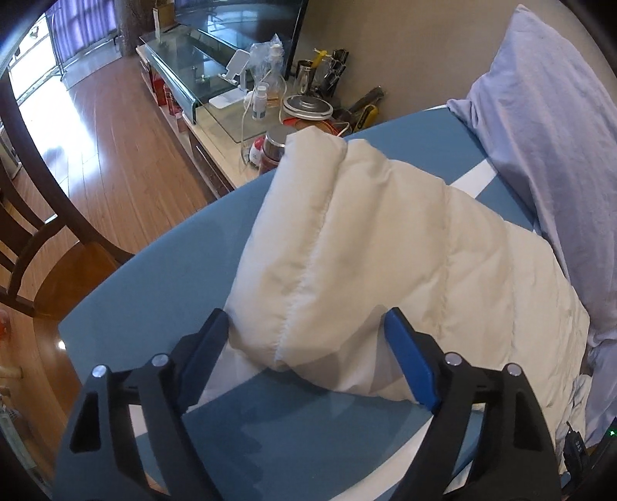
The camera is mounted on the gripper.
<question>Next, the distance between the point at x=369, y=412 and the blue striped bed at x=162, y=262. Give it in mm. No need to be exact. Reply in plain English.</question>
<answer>167 mm</answer>
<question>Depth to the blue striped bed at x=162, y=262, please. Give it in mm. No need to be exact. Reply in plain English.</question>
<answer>The blue striped bed at x=162, y=262 sits about 135 mm away.</answer>
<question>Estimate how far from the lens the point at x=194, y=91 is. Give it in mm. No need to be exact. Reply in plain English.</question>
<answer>Roughly 615 mm from the viewpoint.</answer>
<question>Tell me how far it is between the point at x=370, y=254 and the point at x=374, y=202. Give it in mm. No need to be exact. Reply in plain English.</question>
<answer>Just about 31 mm.</answer>
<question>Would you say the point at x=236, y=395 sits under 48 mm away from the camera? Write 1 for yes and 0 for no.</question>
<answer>0</answer>
